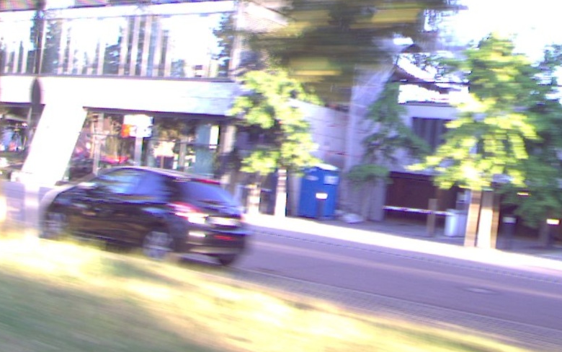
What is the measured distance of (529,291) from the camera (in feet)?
42.1

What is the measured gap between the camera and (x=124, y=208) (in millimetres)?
11925

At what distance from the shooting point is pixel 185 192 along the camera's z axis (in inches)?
449

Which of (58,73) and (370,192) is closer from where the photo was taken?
(370,192)

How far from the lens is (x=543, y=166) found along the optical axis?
24.3 m

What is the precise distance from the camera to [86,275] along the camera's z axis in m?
8.94

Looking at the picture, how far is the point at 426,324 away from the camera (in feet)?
27.7

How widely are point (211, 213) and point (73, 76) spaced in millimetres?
23048

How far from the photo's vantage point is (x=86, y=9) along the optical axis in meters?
32.4

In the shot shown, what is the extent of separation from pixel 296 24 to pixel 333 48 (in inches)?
16.3

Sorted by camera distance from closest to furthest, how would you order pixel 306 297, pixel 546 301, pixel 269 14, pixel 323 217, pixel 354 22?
pixel 354 22
pixel 269 14
pixel 306 297
pixel 546 301
pixel 323 217

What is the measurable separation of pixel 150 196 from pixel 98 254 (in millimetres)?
1156

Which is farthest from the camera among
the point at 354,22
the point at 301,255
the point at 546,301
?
the point at 301,255

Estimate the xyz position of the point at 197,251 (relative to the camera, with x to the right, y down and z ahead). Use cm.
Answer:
(-125, 113, 1122)

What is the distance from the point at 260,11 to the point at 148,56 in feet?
79.5

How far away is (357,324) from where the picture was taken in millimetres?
7321

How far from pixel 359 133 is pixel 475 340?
26.0m

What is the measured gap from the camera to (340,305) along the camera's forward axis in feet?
31.3

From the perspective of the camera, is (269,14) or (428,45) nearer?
(428,45)

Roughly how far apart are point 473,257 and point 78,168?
93.9ft

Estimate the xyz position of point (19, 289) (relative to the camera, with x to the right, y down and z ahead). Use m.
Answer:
(-2.70, 1.15, 7.90)

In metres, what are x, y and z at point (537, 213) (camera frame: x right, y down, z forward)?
(9.12, 1.26, 24.23)

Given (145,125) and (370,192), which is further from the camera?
(370,192)
